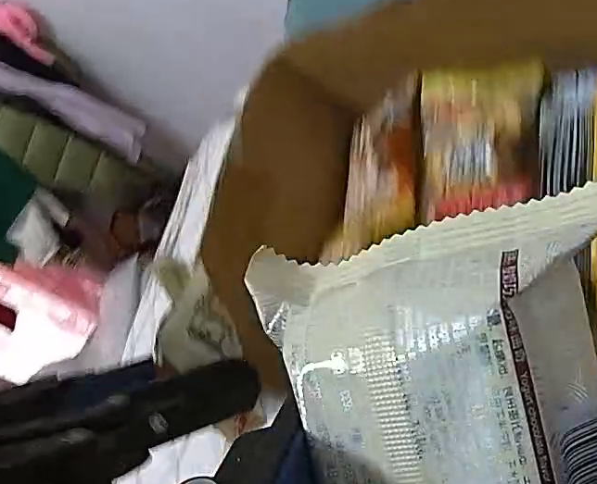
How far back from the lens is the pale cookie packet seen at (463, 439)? About 9.0 centimeters.
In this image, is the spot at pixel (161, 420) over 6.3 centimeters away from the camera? Yes.
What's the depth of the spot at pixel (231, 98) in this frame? About 187.1 centimeters.
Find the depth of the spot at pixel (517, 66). About 33.9 centimeters.
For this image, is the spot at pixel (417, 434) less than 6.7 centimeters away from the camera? No.
